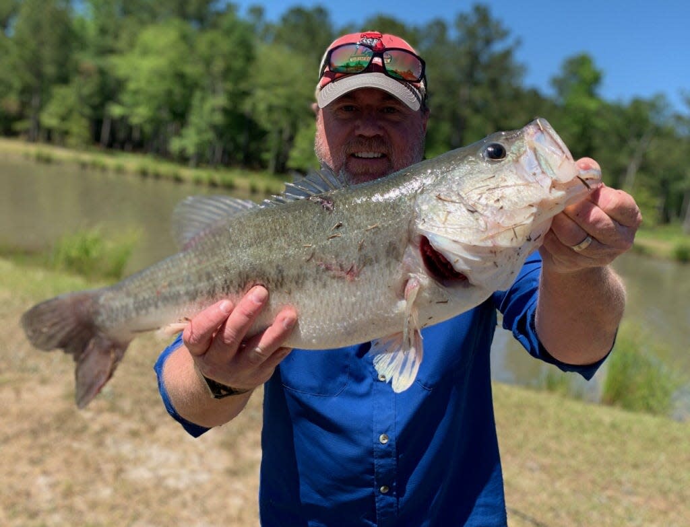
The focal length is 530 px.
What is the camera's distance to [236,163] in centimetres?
5166

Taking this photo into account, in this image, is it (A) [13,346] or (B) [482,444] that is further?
(A) [13,346]

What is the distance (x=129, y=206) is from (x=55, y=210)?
3660 millimetres

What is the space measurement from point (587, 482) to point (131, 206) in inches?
829

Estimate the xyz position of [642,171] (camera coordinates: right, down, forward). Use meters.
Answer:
(27.17, -8.37, 48.16)

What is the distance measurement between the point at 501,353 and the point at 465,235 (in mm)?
8583

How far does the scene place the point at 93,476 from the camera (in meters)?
4.13

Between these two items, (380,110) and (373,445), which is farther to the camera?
(380,110)

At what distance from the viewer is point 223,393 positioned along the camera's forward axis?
196 cm

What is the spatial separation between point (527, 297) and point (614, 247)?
0.68m

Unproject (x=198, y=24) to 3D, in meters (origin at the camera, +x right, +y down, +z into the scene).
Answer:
(-17.25, -28.16, 62.06)

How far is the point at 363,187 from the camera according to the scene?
1876 mm

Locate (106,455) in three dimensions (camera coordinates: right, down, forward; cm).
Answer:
(-199, 161, 441)

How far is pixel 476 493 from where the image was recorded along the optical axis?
6.83 ft

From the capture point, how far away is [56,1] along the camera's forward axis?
49.5 m

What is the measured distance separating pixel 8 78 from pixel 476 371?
5664 centimetres

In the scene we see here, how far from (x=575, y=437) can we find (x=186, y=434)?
4118mm

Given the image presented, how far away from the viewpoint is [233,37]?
4644 cm

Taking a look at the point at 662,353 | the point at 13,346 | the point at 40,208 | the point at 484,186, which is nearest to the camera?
the point at 484,186

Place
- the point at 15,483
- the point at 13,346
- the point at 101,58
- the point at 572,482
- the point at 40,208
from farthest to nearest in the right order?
the point at 101,58, the point at 40,208, the point at 13,346, the point at 572,482, the point at 15,483

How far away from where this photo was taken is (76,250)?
32.9ft

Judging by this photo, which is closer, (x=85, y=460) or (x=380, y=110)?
(x=380, y=110)

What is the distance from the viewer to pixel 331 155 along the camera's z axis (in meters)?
2.46
